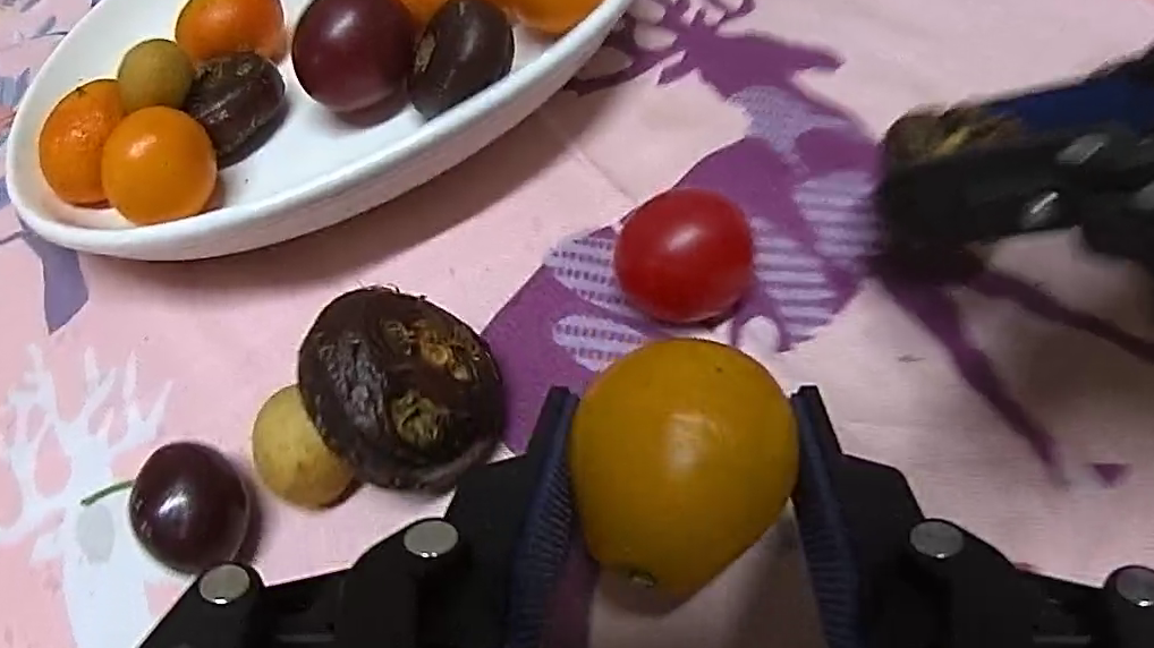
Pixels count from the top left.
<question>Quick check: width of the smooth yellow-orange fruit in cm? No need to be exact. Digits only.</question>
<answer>4</answer>
